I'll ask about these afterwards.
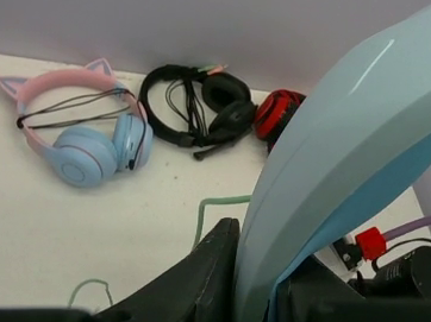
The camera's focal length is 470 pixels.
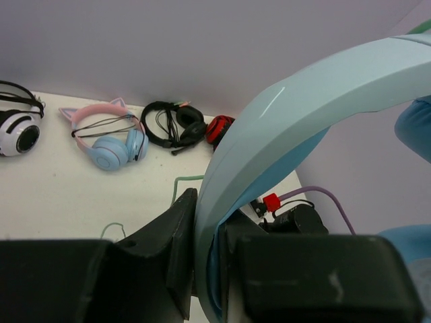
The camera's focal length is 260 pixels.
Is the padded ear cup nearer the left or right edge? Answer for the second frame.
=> Left.
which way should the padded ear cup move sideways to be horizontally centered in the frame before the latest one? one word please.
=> Right.
